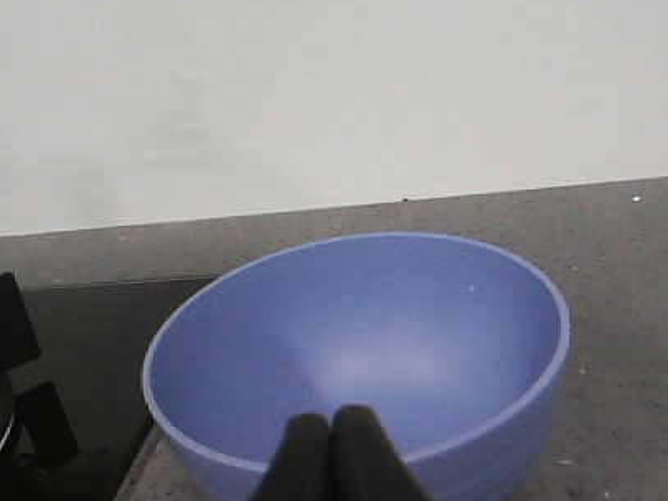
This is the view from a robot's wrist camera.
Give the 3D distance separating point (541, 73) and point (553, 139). About 4.6 centimeters.
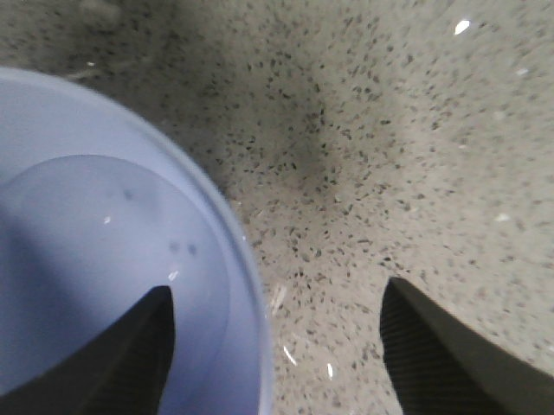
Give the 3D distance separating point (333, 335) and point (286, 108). About 9.5 centimeters.
